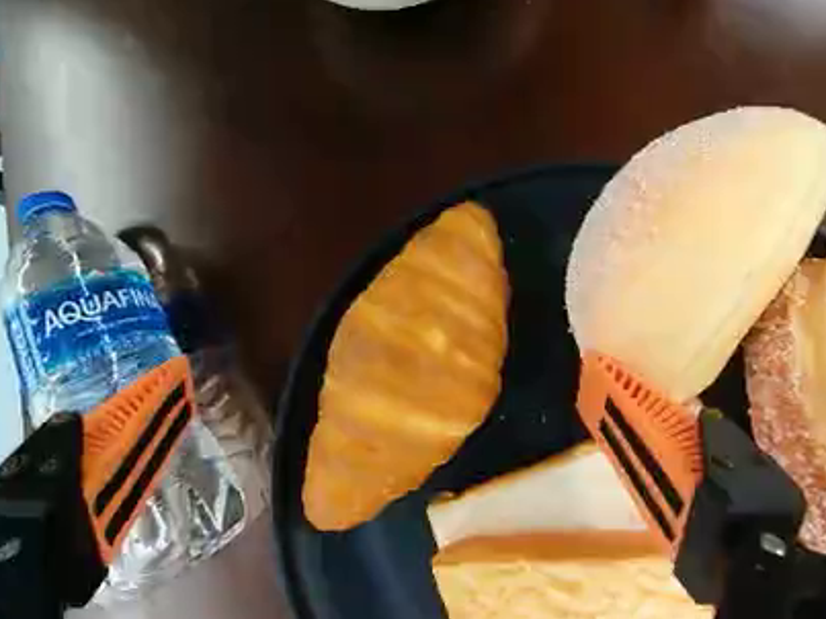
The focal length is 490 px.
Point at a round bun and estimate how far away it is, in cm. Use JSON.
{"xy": [701, 226], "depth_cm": 15.0}
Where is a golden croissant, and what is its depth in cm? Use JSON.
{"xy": [415, 359], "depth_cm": 17.8}
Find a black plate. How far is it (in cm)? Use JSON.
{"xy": [359, 589], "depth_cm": 19.8}
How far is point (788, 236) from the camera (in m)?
0.145
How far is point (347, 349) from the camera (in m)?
0.188
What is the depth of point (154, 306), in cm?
23.5
